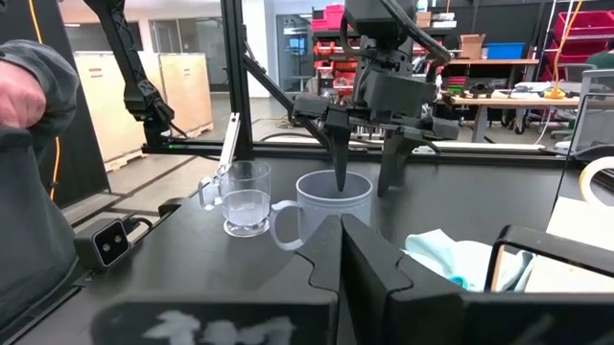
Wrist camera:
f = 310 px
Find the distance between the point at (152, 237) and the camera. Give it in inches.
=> Depth: 16.4 in.
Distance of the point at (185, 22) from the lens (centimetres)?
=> Around 426.9 cm.
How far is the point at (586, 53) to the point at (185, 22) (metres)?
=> I get 4.749 m.
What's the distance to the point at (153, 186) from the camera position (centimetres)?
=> Roughly 257.0 cm from the viewpoint.
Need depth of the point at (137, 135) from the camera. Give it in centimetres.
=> Around 301.8 cm.
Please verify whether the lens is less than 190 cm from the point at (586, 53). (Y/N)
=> N
